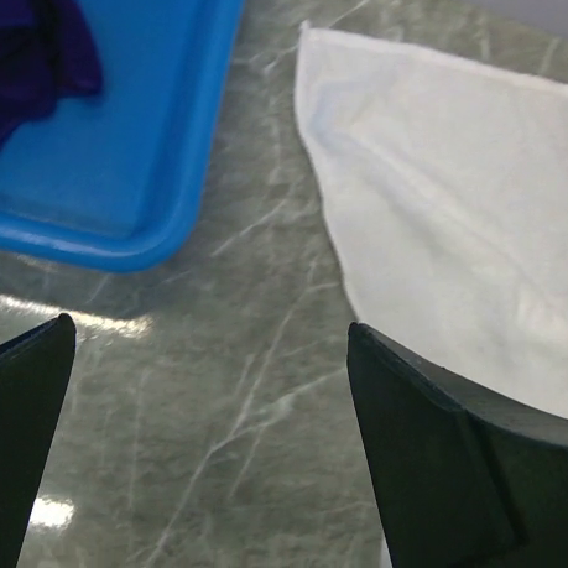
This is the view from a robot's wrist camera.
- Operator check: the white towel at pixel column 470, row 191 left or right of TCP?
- right
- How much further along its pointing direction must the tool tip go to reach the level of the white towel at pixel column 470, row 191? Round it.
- 0.27 m
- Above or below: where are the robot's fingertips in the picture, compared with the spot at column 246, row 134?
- below
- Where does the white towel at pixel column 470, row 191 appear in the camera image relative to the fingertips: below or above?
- above
